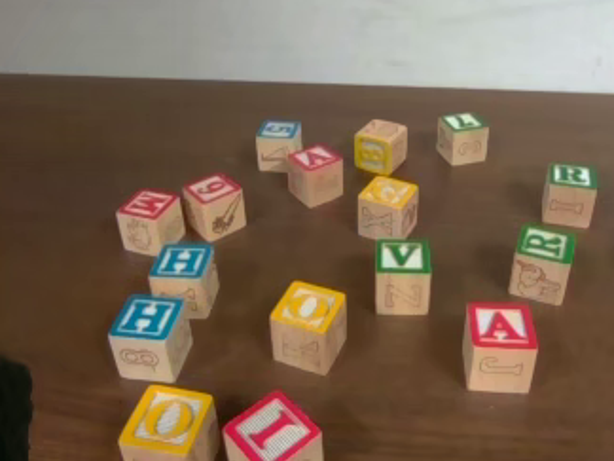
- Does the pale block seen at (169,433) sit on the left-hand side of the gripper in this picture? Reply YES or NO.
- YES
